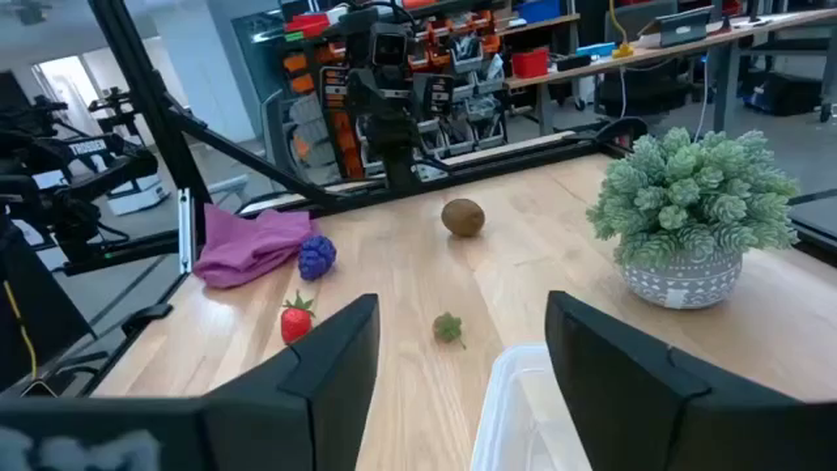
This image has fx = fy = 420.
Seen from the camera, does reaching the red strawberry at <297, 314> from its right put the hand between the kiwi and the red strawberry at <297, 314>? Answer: Yes
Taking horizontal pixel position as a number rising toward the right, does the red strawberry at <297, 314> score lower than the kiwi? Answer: Yes
